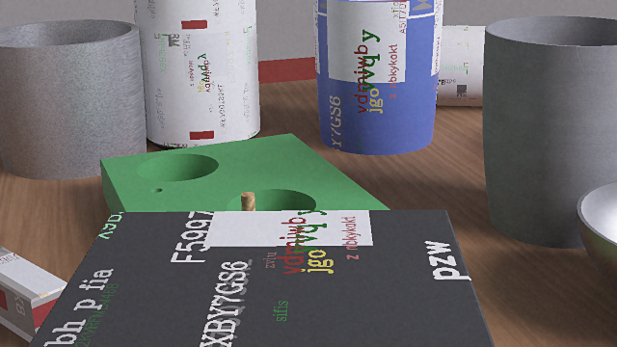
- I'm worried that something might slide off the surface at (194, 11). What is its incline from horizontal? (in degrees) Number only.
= 90
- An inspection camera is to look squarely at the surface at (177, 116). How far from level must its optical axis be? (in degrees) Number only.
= 0
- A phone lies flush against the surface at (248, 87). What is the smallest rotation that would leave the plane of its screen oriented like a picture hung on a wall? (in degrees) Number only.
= 0
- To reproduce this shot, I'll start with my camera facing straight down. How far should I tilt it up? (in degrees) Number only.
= 70
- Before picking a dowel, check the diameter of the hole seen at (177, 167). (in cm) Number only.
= 4.1
